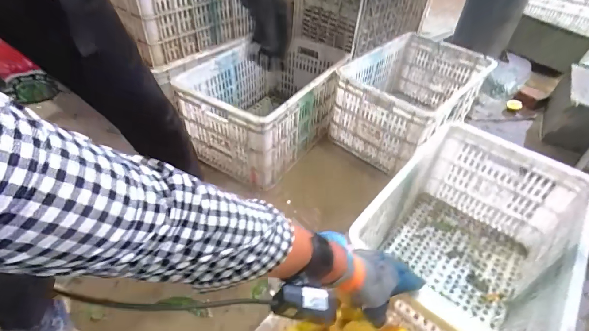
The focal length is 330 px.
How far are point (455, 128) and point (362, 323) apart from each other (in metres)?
0.537

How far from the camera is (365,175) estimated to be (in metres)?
1.095

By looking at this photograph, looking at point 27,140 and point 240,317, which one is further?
point 240,317

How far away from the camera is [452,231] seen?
91.0 cm

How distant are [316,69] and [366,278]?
91.1 cm

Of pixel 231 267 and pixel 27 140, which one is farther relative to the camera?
pixel 231 267

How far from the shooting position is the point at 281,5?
1.442 feet

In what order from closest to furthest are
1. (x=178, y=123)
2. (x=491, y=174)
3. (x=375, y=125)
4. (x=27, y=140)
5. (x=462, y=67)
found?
(x=27, y=140), (x=178, y=123), (x=491, y=174), (x=375, y=125), (x=462, y=67)

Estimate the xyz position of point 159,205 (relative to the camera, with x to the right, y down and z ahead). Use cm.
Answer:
(-9.5, 2.9, 23.5)

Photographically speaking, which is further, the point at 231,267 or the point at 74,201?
the point at 231,267

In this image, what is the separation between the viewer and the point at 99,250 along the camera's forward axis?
0.203 meters

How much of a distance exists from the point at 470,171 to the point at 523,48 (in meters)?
0.921

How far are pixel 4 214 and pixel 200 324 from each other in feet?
2.157

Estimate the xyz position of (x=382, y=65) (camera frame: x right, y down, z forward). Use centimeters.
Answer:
(31.4, -35.6, 117.9)

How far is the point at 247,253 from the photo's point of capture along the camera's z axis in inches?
11.65

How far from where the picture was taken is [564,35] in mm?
1364

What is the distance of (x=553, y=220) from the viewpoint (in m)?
0.790

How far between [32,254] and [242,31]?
101.6cm

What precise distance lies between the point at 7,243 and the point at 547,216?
0.984 m

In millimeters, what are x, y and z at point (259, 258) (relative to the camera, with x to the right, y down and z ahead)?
(-32, 85, 303)

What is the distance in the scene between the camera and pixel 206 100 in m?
0.872

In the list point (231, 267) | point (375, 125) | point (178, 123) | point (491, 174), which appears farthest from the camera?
point (375, 125)

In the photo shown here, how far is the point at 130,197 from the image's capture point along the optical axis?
0.711 ft
